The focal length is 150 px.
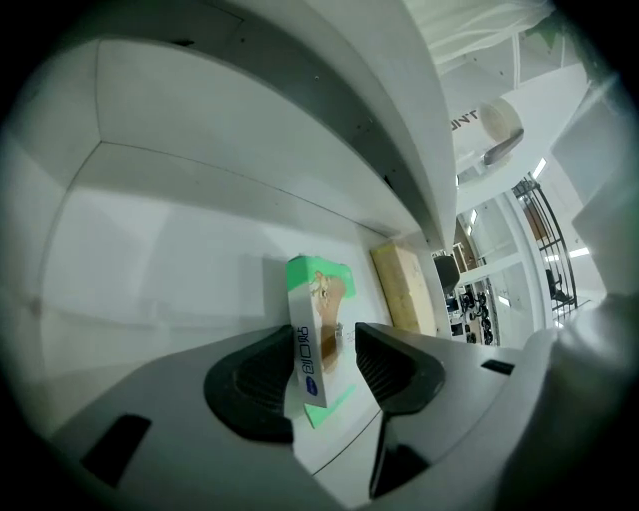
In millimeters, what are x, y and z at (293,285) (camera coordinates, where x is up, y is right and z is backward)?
(-20, -17, -97)

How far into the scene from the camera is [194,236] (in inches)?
3.32

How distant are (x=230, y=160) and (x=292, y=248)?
9.4 cm

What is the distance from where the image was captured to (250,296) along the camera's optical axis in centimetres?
10.0

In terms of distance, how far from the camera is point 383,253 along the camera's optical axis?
225 mm

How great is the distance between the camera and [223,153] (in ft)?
0.306

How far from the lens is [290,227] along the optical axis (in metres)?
0.146

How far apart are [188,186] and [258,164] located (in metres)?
0.059

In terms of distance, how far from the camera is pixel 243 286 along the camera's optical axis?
0.099m

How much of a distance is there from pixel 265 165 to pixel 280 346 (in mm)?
135

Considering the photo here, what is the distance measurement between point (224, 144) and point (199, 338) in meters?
0.131

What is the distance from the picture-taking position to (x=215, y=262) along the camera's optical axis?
9.0cm

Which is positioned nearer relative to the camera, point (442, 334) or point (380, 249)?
point (380, 249)

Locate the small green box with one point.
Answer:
[319,305]

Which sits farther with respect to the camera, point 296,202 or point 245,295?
point 296,202

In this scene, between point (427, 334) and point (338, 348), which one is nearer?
point (338, 348)

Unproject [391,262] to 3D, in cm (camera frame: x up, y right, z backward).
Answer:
(-1.1, 11.0, -21.9)

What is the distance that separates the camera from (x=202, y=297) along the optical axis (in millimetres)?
79
